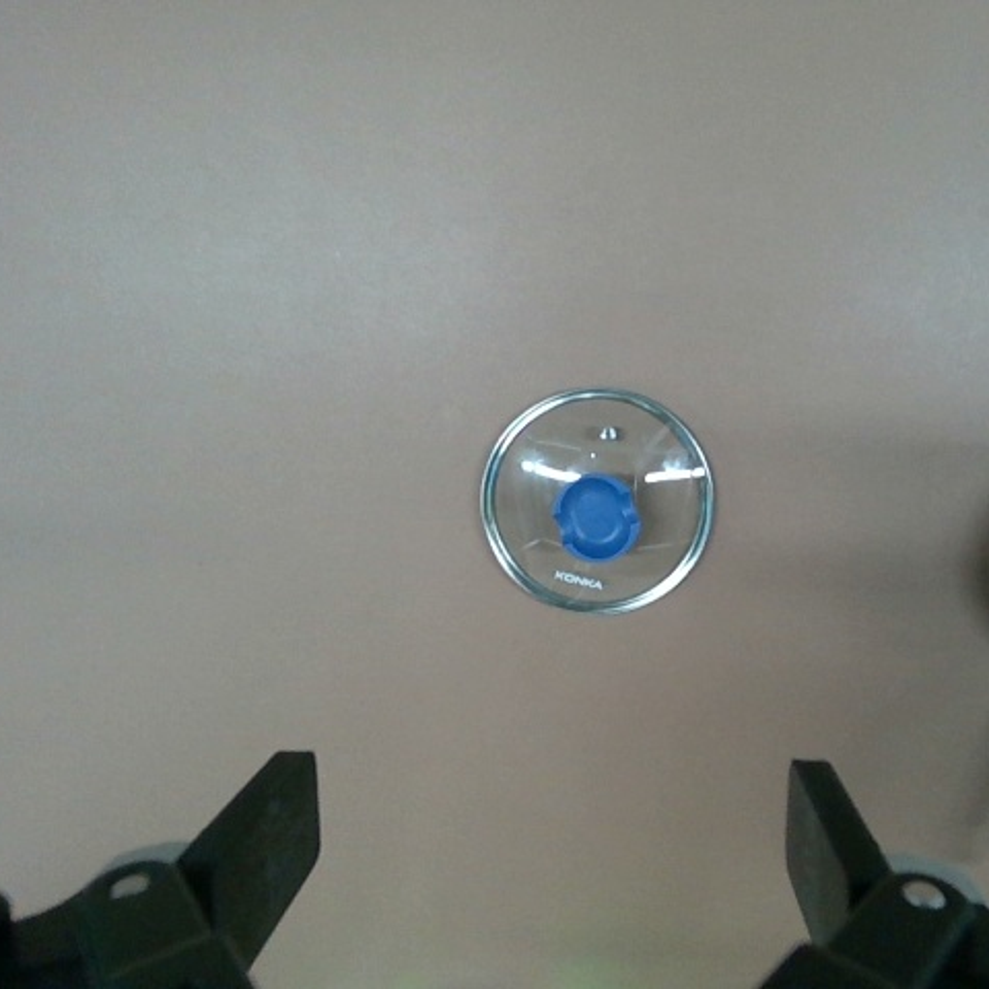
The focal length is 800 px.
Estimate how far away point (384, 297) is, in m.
0.571
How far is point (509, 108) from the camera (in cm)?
54.6
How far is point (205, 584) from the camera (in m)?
0.612
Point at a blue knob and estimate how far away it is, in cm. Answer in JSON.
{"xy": [594, 514], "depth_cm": 54.7}
